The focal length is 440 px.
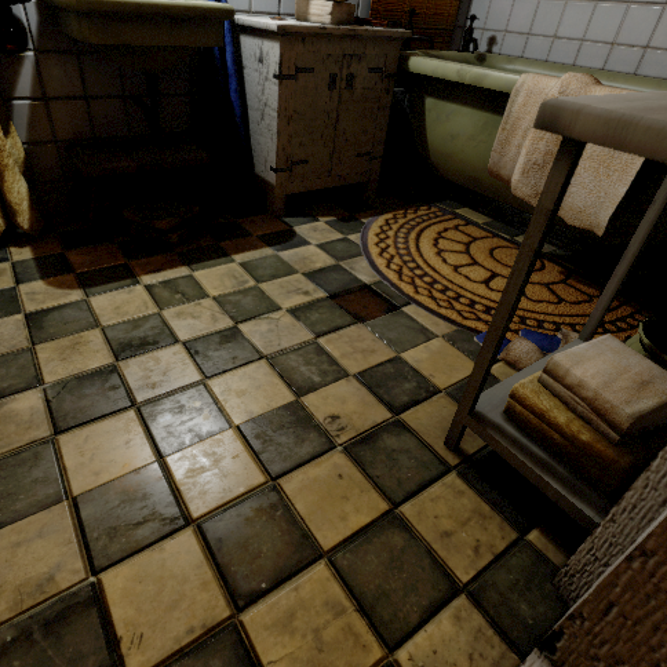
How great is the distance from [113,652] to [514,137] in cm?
218

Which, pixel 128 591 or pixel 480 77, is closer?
pixel 128 591

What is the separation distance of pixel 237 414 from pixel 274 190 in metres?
1.42

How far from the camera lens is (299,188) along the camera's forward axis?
237 cm

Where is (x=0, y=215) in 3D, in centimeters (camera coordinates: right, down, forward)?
(-142, -50, 177)

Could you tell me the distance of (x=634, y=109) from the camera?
0.70m

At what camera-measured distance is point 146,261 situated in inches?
73.7

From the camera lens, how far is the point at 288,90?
2.02 meters

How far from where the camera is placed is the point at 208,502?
104cm

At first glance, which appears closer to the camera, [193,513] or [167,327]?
[193,513]

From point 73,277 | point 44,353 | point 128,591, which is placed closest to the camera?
point 128,591

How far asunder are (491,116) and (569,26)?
1014 millimetres

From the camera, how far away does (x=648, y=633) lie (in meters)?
0.68

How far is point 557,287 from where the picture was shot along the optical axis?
2070 mm

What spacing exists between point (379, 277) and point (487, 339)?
982 mm

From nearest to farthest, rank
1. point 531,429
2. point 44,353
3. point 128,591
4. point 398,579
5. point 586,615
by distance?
1. point 586,615
2. point 128,591
3. point 398,579
4. point 531,429
5. point 44,353

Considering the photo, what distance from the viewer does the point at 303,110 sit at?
2.13 meters

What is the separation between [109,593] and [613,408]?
1.09 m

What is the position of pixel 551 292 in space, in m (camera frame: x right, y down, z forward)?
(0.96, -0.19, 2.02)

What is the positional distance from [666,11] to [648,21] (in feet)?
0.25

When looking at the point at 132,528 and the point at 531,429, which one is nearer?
the point at 132,528

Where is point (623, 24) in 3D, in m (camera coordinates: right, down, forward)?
(1.54, -1.65, 2.37)

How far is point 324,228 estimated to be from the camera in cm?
233
